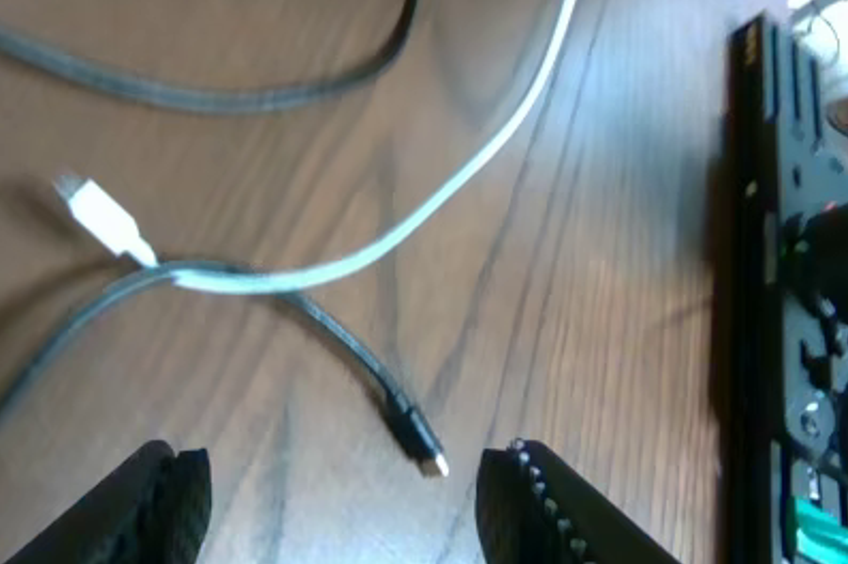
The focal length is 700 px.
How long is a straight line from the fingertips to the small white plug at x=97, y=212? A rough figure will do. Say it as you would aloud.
Six inches.
